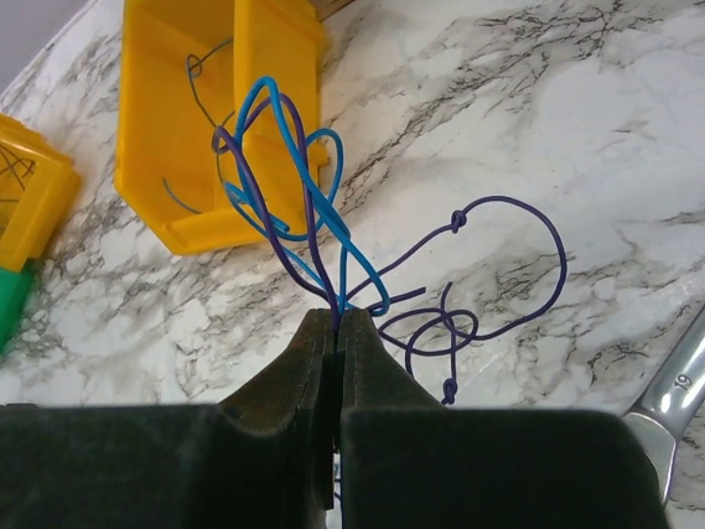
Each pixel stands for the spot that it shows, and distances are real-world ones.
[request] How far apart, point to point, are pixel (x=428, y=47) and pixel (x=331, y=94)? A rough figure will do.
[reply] 7 cm.
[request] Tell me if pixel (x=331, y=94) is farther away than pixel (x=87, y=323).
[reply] No.
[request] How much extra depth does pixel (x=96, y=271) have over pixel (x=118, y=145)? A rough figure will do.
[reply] 14 cm.
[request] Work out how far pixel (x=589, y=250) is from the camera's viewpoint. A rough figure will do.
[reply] 23 cm.
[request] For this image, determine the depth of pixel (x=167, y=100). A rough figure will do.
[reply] 35 cm.
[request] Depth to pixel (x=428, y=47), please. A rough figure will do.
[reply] 30 cm.
